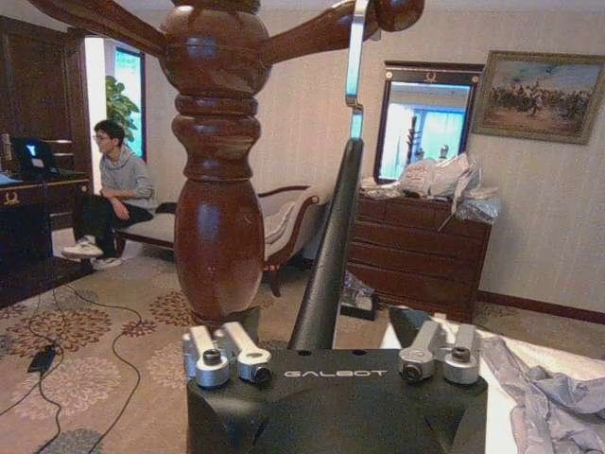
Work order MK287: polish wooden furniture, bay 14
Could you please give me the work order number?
It is MK287.
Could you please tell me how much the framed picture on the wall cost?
I'm sorry, but the photo doesn't show what the picture cost, so I can't tell.
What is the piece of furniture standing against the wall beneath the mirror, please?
A dark wooden chest of drawers.
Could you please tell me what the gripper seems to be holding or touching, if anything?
It appears to be holding a long, black, tapered object with a flat, shiny metal strip at its top.
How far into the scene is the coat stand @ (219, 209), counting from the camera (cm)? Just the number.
32
